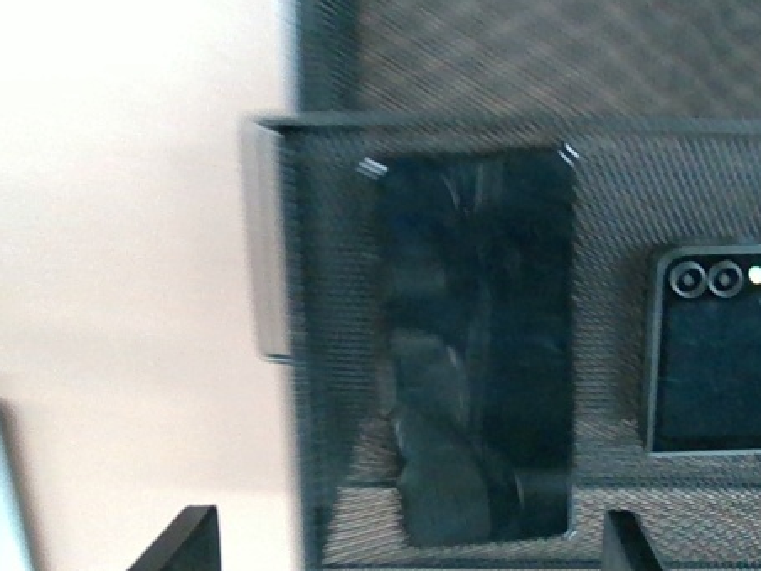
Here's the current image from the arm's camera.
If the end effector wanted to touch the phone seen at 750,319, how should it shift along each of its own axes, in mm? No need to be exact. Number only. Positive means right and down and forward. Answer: 115, -41, 72
